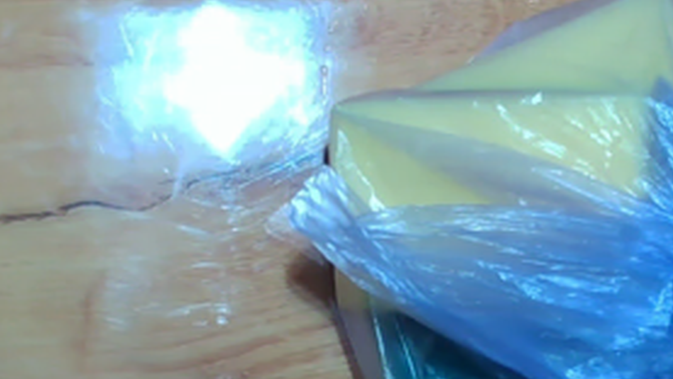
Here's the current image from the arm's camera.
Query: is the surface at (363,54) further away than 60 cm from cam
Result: no
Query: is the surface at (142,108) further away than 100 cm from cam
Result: no
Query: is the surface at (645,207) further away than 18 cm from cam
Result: yes
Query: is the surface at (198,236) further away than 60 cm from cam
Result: no
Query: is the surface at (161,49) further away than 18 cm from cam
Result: yes
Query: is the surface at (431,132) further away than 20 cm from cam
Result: yes
